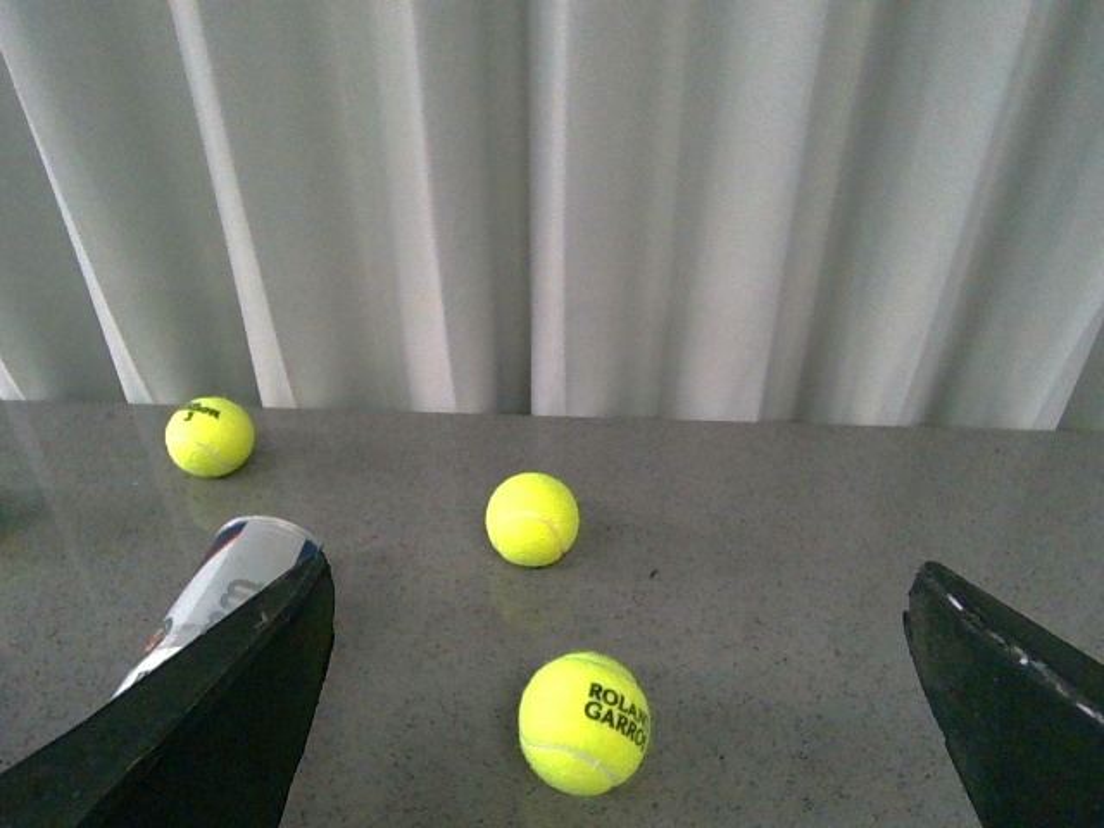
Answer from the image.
In this image, is the yellow ball @ (583, 720) narrower than 9 cm? Reply YES or NO.
=> YES.
Checking: how far is the yellow ball @ (583, 720) from the can @ (254, 547)?
=> 21.0 cm.
